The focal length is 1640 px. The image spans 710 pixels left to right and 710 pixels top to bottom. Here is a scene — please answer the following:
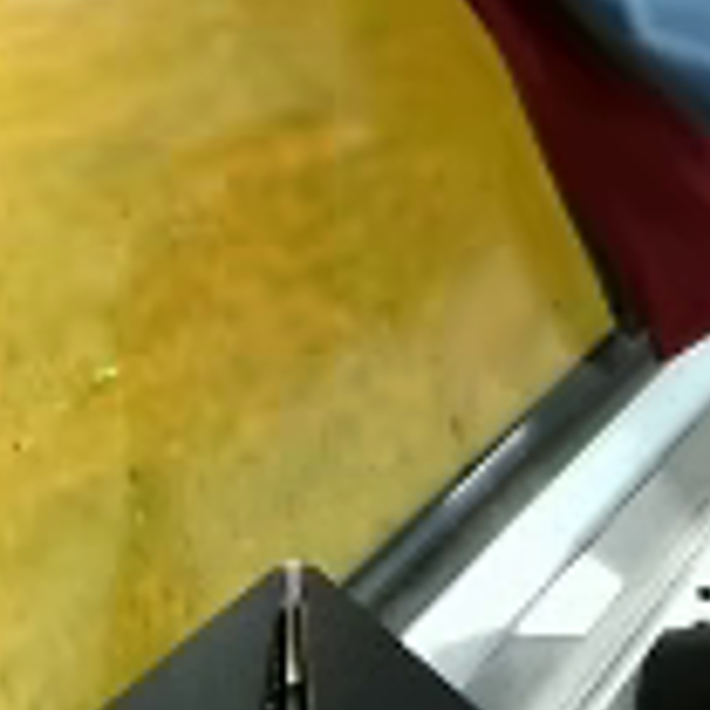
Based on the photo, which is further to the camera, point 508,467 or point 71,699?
point 508,467

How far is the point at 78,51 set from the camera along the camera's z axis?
630 mm

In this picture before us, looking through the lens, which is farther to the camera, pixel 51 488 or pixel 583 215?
pixel 583 215

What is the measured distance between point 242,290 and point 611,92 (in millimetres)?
272

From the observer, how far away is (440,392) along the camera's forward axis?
0.785 meters

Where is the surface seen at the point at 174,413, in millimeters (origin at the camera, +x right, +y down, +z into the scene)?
(-71, 23, 643)

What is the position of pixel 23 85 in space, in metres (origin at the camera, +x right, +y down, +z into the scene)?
(-0.123, -0.100, 0.606)

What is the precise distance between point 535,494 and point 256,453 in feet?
0.655

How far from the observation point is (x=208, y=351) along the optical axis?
26.11 inches

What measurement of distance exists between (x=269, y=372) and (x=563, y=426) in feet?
0.752

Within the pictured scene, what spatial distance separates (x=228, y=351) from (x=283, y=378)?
0.034m

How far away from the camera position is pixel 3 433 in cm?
57.5

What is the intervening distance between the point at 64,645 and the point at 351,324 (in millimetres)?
221

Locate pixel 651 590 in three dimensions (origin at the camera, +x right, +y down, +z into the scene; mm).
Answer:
(160, 127, 892)

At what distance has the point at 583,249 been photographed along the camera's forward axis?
90.3cm

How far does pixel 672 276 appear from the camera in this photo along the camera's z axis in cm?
88.6

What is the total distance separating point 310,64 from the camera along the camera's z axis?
0.742m

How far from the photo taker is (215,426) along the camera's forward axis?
659 mm

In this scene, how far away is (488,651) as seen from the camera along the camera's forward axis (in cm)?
76.0

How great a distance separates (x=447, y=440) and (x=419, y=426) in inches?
0.83
